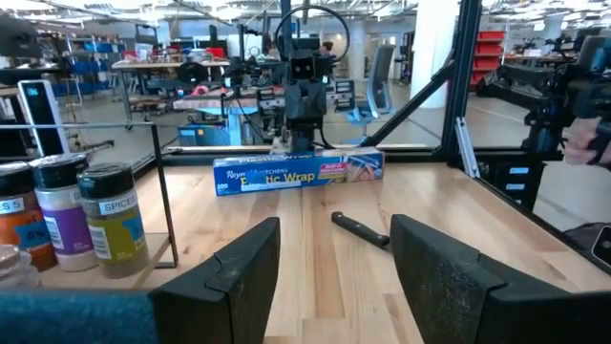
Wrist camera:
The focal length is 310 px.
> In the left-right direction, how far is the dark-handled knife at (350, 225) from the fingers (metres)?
0.052 m to the right to line up with the dark-handled knife at (350, 225).
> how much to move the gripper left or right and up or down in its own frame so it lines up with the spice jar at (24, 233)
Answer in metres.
The sideways and vertical offset from the gripper's axis to the spice jar at (24, 233) is 0.277 m to the left and 0.095 m down.
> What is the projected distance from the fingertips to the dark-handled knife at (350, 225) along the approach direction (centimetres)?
The dark-handled knife at (350, 225): 30.8 cm.
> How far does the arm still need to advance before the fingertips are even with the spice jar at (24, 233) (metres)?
It's 0.154 m.
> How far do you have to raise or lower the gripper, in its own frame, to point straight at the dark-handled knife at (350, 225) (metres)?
The TCP, moving up or down in gripper coordinates to center on the dark-handled knife at (350, 225), needs to go 0.170 m down.
